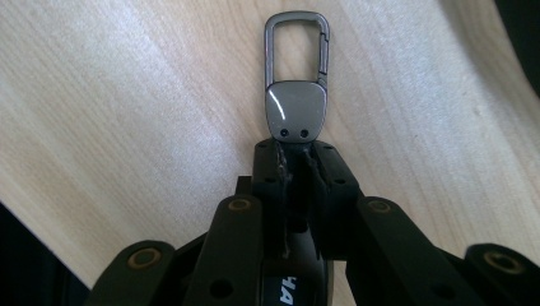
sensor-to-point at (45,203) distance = 11.4 cm.
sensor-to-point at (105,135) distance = 10.6 cm.
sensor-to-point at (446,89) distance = 10.2 cm.
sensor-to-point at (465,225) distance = 11.7 cm.
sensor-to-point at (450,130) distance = 10.6 cm.
